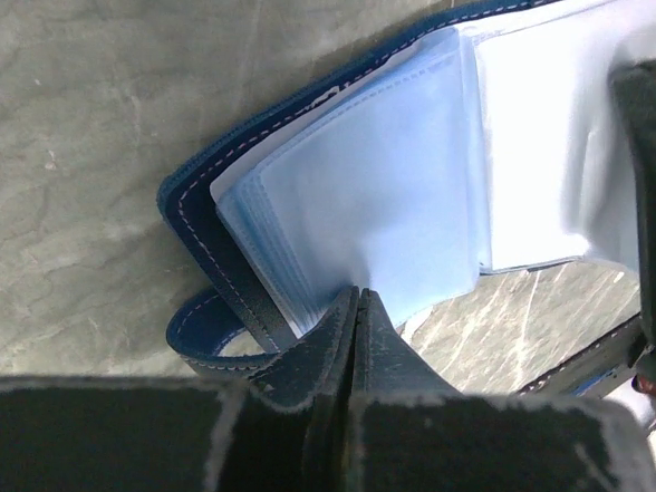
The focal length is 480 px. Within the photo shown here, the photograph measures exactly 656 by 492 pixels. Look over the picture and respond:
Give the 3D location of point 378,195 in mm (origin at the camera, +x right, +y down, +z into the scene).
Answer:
(14, -14, 129)

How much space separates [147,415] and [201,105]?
0.263 feet

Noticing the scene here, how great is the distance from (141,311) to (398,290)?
0.248 feet

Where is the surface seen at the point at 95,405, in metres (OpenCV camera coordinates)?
(-0.016, 0.011, 0.035)

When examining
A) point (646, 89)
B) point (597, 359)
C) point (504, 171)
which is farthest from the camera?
point (597, 359)

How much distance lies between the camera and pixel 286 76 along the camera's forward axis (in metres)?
0.107

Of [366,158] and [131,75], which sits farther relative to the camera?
[366,158]

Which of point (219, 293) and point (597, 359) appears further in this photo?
point (597, 359)

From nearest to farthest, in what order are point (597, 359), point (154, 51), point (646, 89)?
point (154, 51) < point (646, 89) < point (597, 359)

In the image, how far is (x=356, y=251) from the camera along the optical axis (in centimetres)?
13.7

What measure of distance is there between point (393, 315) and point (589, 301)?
188 millimetres

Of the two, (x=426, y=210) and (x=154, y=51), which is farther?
(x=426, y=210)

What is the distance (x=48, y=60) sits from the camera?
85 mm

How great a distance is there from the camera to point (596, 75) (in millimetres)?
127

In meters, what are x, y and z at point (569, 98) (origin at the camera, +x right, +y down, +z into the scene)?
(0.070, -0.043, 0.132)

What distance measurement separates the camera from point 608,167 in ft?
0.473

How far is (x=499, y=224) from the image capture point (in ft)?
0.520

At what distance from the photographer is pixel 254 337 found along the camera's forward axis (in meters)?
0.142

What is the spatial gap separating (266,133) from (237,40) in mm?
19

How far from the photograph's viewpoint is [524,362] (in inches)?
11.24

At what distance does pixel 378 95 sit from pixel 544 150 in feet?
0.209

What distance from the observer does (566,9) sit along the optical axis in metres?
0.115

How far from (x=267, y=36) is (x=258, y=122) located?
1.7 centimetres
